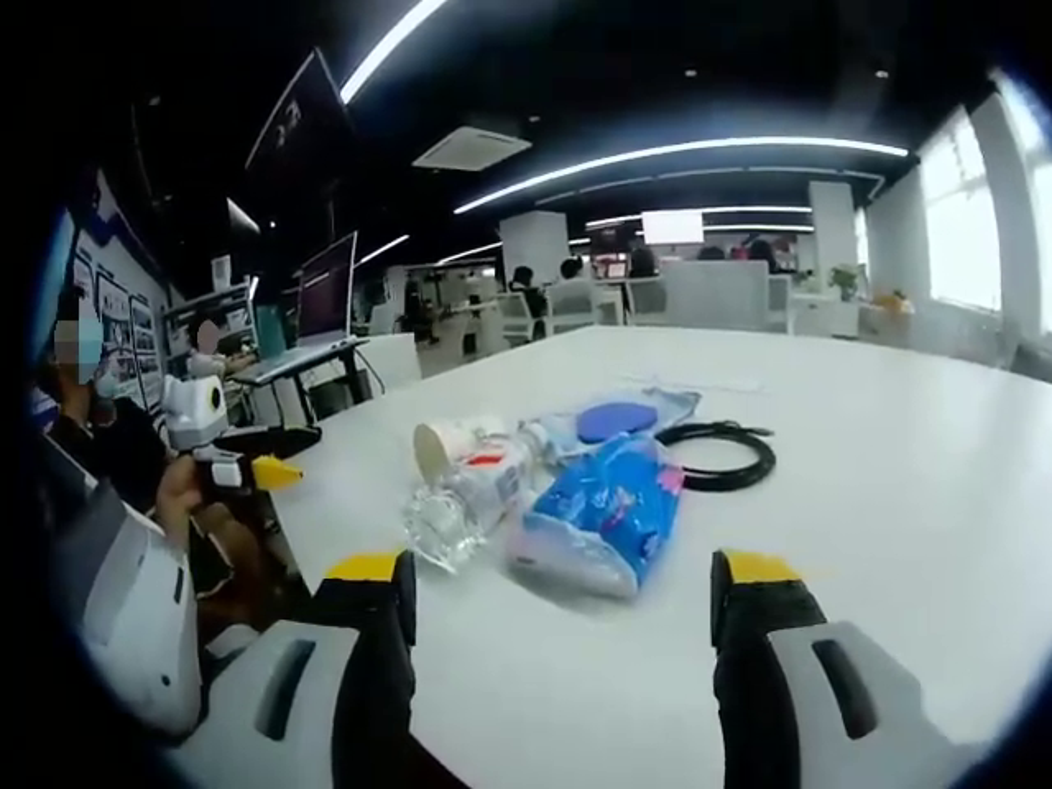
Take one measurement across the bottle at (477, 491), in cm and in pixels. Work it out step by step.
Actual size ~ 5.7 cm
Edges: (452, 466), (502, 516)
Size in pixels = sqrt((502 - 452)**2 + (516 - 466)**2) = 71 px
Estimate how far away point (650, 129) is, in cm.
296.0
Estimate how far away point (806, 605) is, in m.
0.065
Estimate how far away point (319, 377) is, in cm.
157.3
